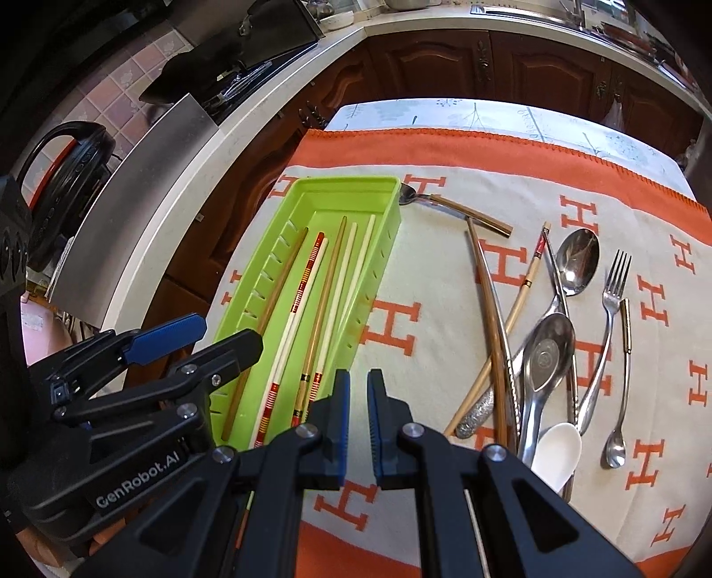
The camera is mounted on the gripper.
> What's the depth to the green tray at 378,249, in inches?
8.6
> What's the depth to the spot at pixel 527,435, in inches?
5.6
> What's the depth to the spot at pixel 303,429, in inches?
3.1
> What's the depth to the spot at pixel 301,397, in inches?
8.5
